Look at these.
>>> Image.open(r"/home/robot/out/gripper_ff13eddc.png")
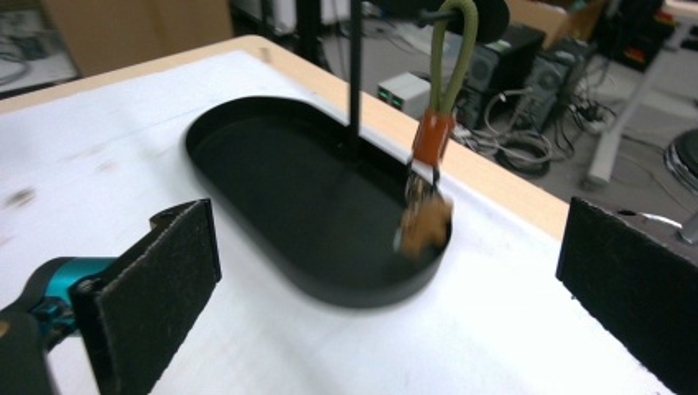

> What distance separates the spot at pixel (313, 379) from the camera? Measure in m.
0.229 metres from the camera.
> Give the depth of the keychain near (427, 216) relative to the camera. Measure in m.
The depth is 0.269 metres.
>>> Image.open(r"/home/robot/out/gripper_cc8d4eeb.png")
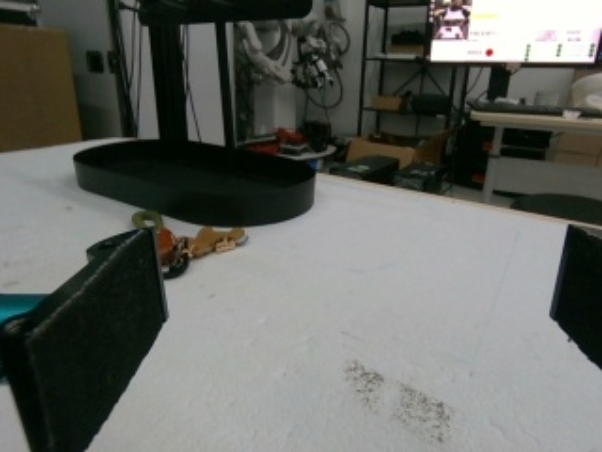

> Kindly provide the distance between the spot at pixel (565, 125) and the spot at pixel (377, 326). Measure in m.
Close to 1.313 metres.
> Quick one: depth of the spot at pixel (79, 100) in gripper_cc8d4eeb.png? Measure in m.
Looks like 2.141 metres.
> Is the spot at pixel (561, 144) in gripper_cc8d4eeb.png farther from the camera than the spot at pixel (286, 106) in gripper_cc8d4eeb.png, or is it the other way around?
The farther one is the spot at pixel (286, 106) in gripper_cc8d4eeb.png.
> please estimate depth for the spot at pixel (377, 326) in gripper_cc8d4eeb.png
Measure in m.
Somewhere near 0.221 metres.
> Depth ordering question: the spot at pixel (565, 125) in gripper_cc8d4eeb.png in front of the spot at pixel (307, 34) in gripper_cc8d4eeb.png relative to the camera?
yes
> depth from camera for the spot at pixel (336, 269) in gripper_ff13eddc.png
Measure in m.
The spot at pixel (336, 269) in gripper_ff13eddc.png sits about 0.287 metres away.
